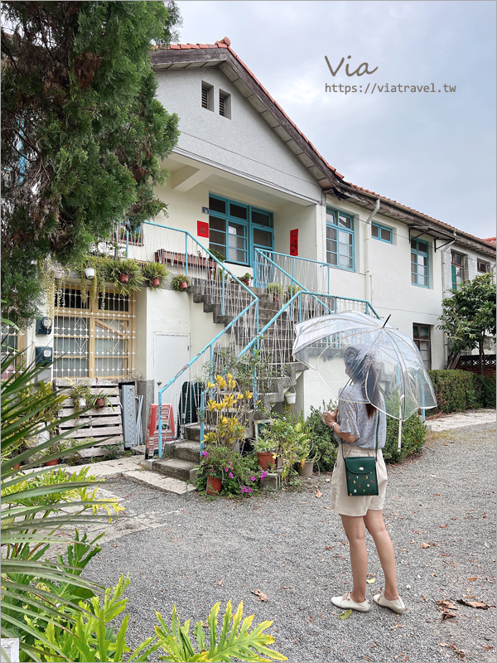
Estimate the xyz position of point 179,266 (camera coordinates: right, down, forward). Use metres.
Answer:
(-1.43, -1.35, 9.66)

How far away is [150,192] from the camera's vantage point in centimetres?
430

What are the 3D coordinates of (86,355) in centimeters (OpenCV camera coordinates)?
(-297, 43, 854)

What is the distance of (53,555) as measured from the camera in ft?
13.2

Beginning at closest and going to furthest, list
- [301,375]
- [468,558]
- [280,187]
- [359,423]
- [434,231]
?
[359,423] < [468,558] < [301,375] < [280,187] < [434,231]

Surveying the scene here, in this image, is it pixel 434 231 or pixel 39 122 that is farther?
pixel 434 231

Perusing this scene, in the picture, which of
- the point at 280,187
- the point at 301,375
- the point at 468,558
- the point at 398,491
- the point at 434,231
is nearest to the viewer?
the point at 468,558

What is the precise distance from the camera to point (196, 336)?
950 cm

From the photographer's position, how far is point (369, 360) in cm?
317

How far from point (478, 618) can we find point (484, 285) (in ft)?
45.4

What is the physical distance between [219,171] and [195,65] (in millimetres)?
2225

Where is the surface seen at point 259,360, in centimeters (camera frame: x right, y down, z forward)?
(16, 42, 672)

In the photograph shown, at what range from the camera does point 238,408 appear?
21.2ft

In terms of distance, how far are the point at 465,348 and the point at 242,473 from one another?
12440mm

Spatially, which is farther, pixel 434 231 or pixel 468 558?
pixel 434 231

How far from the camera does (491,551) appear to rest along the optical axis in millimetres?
4164

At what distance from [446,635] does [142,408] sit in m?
6.80

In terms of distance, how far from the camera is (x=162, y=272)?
29.3 feet

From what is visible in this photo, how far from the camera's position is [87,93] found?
3262 millimetres

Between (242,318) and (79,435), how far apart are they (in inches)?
135

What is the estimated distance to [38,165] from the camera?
3.44m

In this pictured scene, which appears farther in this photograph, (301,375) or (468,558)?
(301,375)

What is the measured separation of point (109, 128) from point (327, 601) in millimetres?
3839
